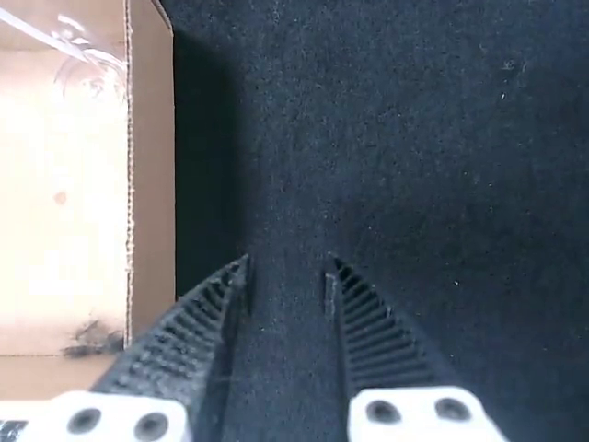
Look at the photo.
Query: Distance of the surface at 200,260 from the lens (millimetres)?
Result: about 179 mm
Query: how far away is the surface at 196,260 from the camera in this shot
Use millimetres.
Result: about 179 mm
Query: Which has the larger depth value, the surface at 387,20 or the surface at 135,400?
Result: the surface at 387,20
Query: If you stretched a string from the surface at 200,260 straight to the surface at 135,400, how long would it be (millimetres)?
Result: about 105 mm
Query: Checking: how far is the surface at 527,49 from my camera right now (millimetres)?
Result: about 175 mm
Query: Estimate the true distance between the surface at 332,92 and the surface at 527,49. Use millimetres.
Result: about 83 mm
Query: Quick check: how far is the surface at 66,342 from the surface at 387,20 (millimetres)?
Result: about 194 mm
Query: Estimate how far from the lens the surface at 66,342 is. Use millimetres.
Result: about 178 mm
